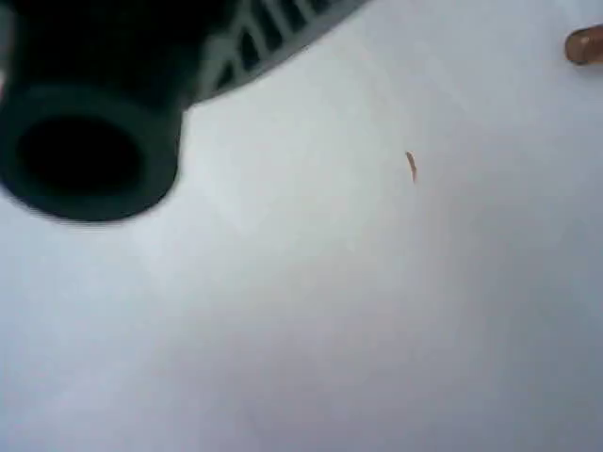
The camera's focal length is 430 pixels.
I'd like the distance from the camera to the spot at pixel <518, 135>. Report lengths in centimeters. Approximately 18.0 cm.
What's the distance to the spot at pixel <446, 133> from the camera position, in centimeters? Approximately 18.3 cm.
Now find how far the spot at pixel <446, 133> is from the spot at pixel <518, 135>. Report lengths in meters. Approximately 0.029 m.
